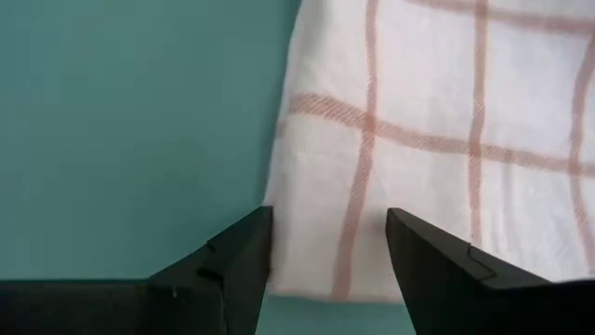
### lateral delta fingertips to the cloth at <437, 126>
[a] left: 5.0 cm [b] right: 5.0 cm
[b] right: 5.0 cm

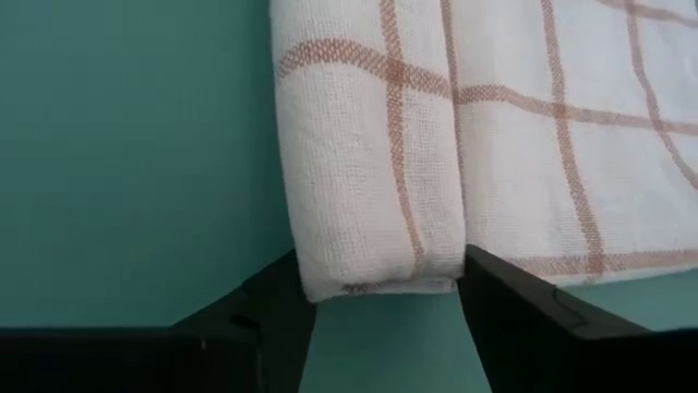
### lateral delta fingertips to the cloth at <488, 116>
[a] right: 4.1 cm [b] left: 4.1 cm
[a] right: 4.1 cm

